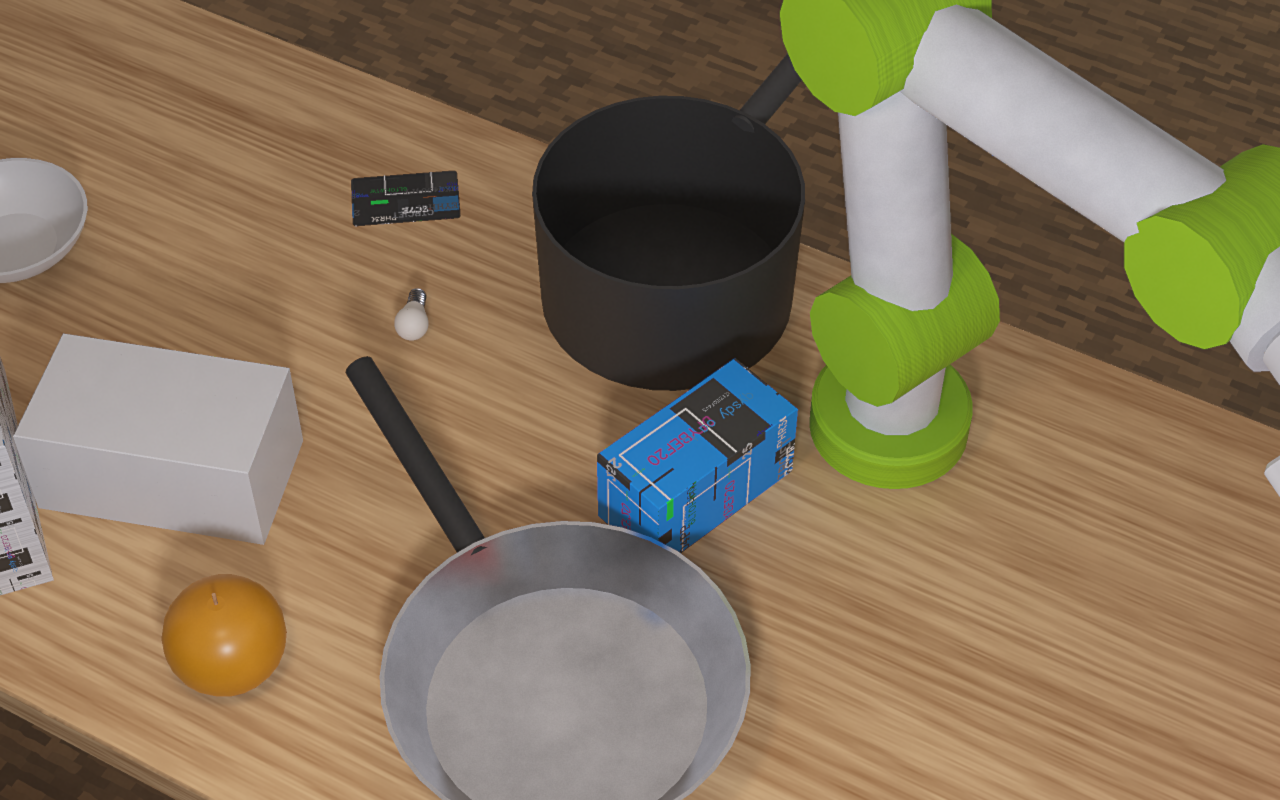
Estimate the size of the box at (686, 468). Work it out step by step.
Physical span ~ 15.0 cm
Edges: (610, 525), (783, 397)
Span in the image = sqrt((783 - 610)**2 + (525 - 397)**2) = 215 px
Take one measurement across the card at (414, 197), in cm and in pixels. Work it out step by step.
Physical span ~ 8.5 cm
Edges: (352, 202), (458, 194)
Span in the image = sqrt((458 - 352)**2 + (202 - 194)**2) = 106 px
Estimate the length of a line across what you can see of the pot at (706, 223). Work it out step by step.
Physical span ~ 20.5 cm
Edges: (536, 239), (802, 215)
Span in the image = sqrt((802 - 536)**2 + (239 - 215)**2) = 267 px
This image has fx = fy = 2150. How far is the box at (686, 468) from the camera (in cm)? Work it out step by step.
Depth = focal length * physical span / span in the image = 2150 * 15.0 / 215 = 150.0 cm
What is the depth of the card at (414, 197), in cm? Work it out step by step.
Depth = focal length * physical span / span in the image = 2150 * 8.5 / 106 = 172.4 cm
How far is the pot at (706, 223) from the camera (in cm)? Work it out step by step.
Depth = focal length * physical span / span in the image = 2150 * 20.5 / 267 = 165.1 cm
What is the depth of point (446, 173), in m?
1.75
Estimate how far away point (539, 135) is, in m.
2.94
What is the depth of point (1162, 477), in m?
1.55
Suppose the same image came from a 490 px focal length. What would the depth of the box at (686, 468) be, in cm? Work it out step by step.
Depth = focal length * physical span / span in the image = 490 * 15.0 / 215 = 34.2 cm
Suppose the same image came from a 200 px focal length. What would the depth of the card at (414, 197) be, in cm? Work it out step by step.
Depth = focal length * physical span / span in the image = 200 * 8.5 / 106 = 16.0 cm
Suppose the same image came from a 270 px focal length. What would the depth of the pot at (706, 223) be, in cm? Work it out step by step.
Depth = focal length * physical span / span in the image = 270 * 20.5 / 267 = 20.7 cm
